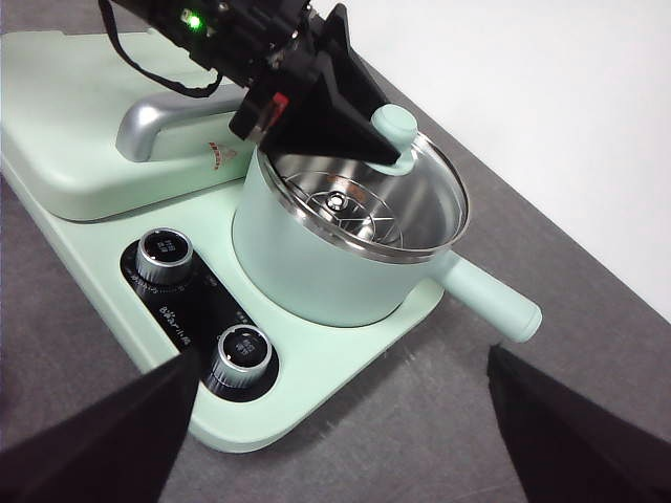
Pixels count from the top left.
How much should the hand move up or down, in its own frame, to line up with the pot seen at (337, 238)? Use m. 0.022 m down
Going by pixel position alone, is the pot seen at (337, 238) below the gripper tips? no
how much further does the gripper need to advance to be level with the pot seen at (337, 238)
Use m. 0.158 m
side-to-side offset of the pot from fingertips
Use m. 0.005 m to the left
